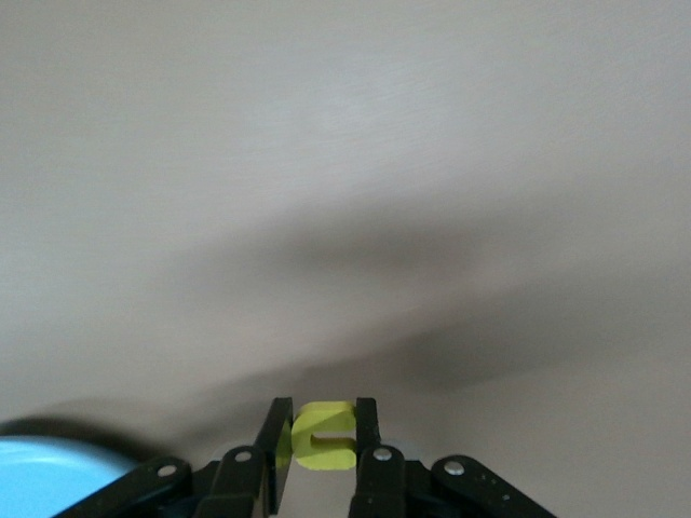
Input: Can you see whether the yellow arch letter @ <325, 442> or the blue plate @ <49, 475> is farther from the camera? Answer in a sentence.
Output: Seen from the camera, of the yellow arch letter @ <325, 442> and the blue plate @ <49, 475> the further one is the blue plate.
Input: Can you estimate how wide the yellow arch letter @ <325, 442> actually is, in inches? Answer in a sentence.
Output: The width of the yellow arch letter @ <325, 442> is 0.8 in.
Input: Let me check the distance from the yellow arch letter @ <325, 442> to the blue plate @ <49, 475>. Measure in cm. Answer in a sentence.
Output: The yellow arch letter @ <325, 442> and the blue plate @ <49, 475> sit about 15.2 cm from each other.
